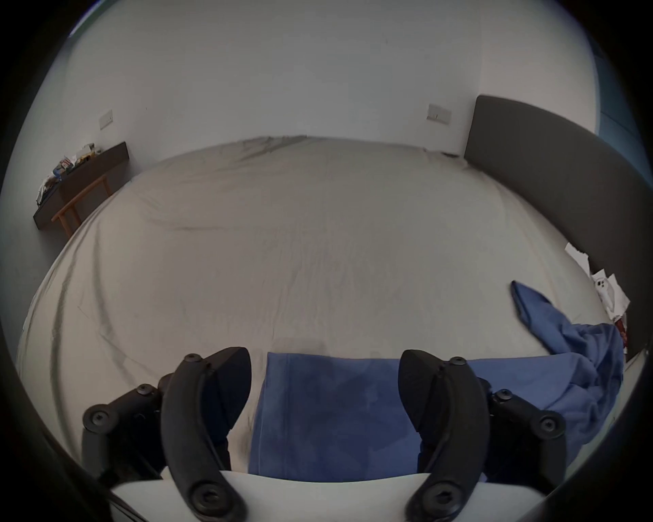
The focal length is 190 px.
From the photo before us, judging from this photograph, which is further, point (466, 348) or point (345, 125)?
point (345, 125)

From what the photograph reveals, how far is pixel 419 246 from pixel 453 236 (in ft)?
0.287

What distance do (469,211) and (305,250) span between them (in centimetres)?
39.6

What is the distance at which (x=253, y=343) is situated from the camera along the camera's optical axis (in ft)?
0.489

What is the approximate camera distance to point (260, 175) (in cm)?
43.8

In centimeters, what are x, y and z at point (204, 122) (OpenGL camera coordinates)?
(-67.0, 76.9, -74.3)

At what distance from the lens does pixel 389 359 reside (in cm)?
14.3

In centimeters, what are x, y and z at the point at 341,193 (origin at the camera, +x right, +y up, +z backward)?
(2.9, 13.4, -36.3)

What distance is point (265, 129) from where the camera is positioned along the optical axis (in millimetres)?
848

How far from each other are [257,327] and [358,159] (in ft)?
1.961

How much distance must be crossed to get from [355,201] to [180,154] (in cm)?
118.0

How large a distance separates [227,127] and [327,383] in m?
1.188

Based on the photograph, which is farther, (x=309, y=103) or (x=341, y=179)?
(x=309, y=103)

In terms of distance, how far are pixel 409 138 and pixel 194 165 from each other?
1.121 meters

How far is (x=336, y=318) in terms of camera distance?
17.2cm

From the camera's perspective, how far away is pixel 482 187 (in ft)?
1.766

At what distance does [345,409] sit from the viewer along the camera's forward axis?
0.375ft

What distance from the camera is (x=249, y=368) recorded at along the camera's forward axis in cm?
9.7

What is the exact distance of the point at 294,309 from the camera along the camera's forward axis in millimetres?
177

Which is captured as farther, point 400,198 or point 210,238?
point 400,198

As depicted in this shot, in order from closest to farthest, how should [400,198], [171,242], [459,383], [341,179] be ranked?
1. [459,383]
2. [171,242]
3. [400,198]
4. [341,179]

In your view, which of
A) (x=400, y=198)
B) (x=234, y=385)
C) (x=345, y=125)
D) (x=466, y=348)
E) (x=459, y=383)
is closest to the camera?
(x=459, y=383)

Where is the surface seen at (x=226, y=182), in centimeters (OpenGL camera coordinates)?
(-24.4, 19.4, -40.7)
